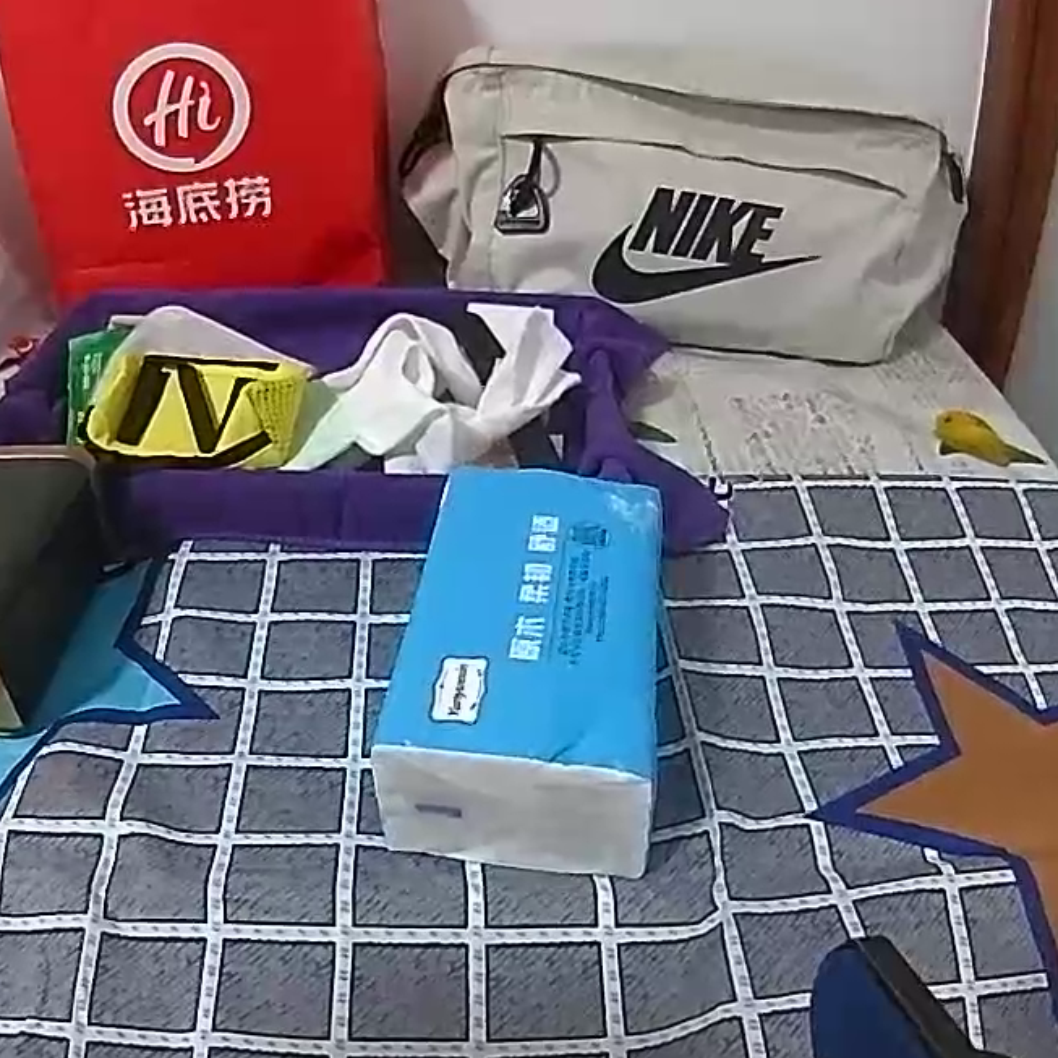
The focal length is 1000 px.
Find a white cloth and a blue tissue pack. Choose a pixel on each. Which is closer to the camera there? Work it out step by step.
White cloth: pixel (415, 404), depth ≈ 43.9 cm
Blue tissue pack: pixel (514, 733), depth ≈ 29.9 cm
Depths: 29.9 < 43.9
Closer to the camera: blue tissue pack
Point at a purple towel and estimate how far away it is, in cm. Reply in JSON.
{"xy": [153, 507], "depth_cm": 45.0}
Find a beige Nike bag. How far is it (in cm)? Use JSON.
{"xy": [720, 200], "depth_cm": 52.9}
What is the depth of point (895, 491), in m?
0.451
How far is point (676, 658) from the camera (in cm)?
39.1
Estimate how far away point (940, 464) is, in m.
0.489
